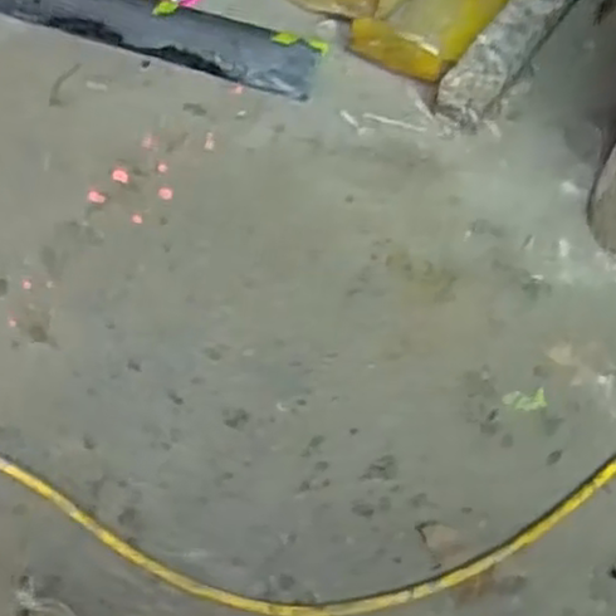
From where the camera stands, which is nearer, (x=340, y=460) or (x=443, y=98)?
(x=340, y=460)

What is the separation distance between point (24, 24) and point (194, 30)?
0.640 feet

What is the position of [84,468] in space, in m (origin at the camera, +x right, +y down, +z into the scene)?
(-0.191, 0.137, 0.746)

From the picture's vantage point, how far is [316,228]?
0.900 metres

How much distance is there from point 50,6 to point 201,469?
0.601 meters

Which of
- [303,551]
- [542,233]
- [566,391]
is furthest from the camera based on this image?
[542,233]

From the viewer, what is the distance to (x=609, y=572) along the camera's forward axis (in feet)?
2.396

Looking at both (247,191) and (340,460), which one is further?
(247,191)

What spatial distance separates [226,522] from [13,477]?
18.3 cm

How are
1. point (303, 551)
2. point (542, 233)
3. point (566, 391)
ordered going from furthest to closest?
point (542, 233) > point (566, 391) > point (303, 551)

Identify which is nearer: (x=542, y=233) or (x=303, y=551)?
(x=303, y=551)

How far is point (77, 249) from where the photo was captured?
85.5 centimetres

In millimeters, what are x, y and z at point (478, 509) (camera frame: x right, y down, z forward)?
(143, 170, 745)

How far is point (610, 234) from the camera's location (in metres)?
0.896

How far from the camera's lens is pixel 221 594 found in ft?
2.281

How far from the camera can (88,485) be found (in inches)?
29.13

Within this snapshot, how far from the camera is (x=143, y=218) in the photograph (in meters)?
0.885

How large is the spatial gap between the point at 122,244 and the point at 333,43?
367 mm

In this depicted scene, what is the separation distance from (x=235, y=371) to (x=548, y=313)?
30.8 centimetres

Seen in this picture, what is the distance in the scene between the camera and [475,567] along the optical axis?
0.717 meters

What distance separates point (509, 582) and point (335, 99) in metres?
0.545

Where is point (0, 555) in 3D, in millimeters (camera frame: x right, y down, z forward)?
(-248, 199, 698)

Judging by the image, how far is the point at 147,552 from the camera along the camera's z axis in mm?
703
